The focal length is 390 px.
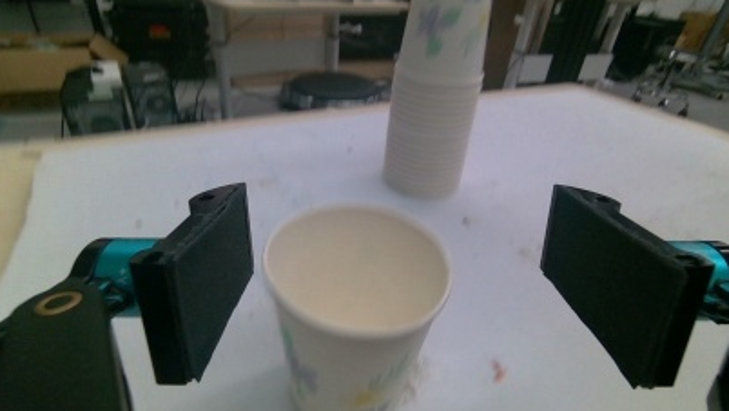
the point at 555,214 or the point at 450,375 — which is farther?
the point at 450,375

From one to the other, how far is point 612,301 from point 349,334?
7.6 centimetres

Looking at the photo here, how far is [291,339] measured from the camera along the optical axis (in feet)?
0.477

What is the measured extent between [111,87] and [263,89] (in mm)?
1299

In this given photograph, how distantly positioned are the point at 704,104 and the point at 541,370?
13.402 ft

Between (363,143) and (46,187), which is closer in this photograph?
(46,187)

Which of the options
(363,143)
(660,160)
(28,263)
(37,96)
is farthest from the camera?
(37,96)

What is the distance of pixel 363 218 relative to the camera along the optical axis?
0.168m

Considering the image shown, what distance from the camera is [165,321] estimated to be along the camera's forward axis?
0.222 feet

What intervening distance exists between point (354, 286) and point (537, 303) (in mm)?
146

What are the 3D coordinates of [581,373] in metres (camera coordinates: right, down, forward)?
(0.114, 0.089, 0.208)

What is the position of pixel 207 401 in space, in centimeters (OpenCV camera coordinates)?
(-7.1, 8.9, 17.8)

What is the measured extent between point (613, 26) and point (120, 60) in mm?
2921

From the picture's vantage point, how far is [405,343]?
5.42 inches

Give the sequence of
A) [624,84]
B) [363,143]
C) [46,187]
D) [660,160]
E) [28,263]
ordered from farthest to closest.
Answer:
[624,84]
[660,160]
[363,143]
[46,187]
[28,263]

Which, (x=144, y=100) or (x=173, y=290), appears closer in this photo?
(x=173, y=290)

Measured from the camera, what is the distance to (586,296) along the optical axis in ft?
0.288

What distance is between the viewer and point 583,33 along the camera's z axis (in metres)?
1.324

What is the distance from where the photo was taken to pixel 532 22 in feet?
6.887

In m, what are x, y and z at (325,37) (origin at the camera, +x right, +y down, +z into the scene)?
(-0.193, -0.838, 1.935)

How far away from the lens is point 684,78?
359.7 centimetres

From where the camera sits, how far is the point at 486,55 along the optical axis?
260.2 centimetres

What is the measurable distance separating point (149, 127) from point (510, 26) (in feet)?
7.344
